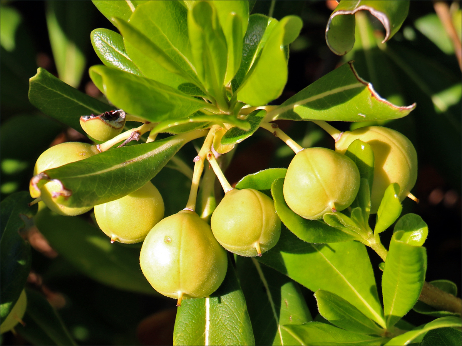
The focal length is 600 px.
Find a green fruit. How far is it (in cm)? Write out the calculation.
Pixel: (183, 257)
Edge pixels: (159, 222), (208, 294)
Span in pixels = sqrt((208 - 159)^2 + (294 - 222)^2) = 87 px
Physical span: about 1.3 cm
Distance = focal length * physical span / span in pixels = 600 * 1.3 / 87 = 9.0 cm
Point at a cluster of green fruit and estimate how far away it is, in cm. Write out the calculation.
Pixel: (235, 216)
Edge pixels: (33, 196), (415, 177)
Span in pixels = sqrt((415 - 33)^2 + (196 - 177)^2) = 382 px
Physical span: about 5.7 cm
Distance = focal length * physical span / span in pixels = 600 * 5.7 / 382 = 9.0 cm
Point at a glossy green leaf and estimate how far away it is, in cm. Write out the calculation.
Pixel: (115, 171)
Edge pixels: (39, 187), (205, 133)
Span in pixels = sqrt((205 - 39)^2 + (187 - 133)^2) = 175 px
Physical span: about 2.5 cm
Distance = focal length * physical span / span in pixels = 600 * 2.5 / 175 = 8.6 cm
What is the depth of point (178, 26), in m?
0.090
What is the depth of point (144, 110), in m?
0.082
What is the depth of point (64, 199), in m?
0.080
